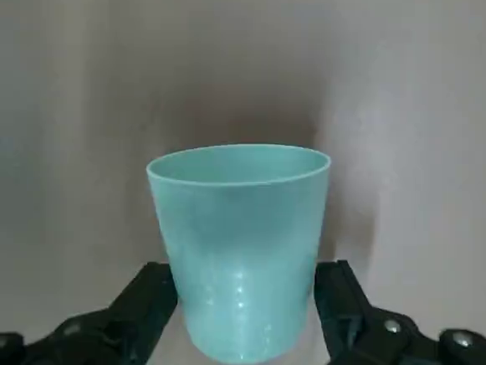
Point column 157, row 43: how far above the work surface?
Point column 157, row 43 is 0.0 cm above the work surface.

